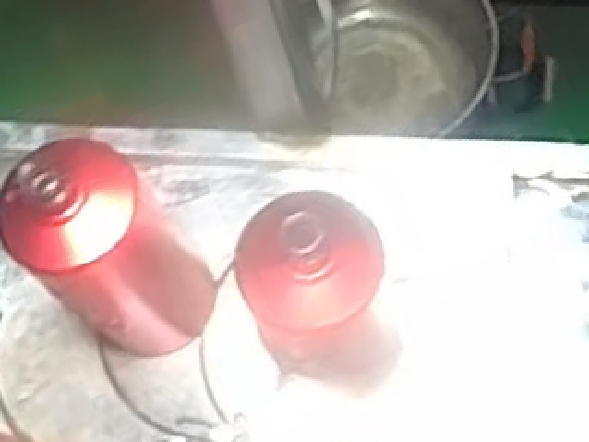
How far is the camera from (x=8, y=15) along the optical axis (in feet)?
6.040

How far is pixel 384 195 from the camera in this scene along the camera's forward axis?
0.852 meters

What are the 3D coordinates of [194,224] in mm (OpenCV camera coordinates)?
(-71, 2, 842)

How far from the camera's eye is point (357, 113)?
61.06 inches

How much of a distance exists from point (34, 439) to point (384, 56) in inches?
34.65

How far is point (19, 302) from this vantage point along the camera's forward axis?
849mm

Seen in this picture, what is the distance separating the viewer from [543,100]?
1772 millimetres

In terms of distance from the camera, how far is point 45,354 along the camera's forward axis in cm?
83.4

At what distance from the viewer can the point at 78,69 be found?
184.9cm

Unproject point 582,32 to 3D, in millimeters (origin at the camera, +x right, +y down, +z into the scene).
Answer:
(433, -284, 1663)

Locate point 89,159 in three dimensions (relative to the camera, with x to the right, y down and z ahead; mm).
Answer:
(-115, -35, 665)

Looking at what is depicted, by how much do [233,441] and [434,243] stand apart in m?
0.204

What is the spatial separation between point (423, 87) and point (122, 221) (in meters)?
0.936

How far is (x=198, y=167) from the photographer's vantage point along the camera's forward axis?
0.874 m

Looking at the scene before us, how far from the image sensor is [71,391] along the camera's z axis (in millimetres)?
817
